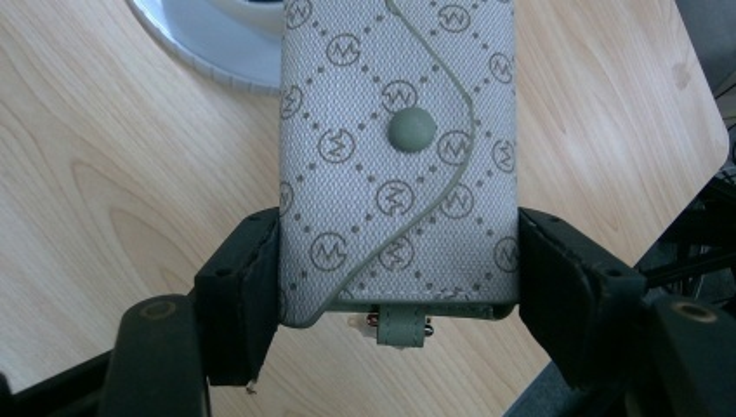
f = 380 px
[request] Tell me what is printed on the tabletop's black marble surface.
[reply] The tabletop isn't black marble; it has a light wood-grain surface with no print visible on it.
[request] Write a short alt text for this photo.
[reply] A robot gripper holds a patterned grey case with green trim above a light wooden table.
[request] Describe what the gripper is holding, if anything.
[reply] The gripper is holding a grey patterned case or pouch with green edging between its two dark jaws.
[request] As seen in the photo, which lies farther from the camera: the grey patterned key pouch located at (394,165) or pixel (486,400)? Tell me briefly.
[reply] Probably pixel (486,400).
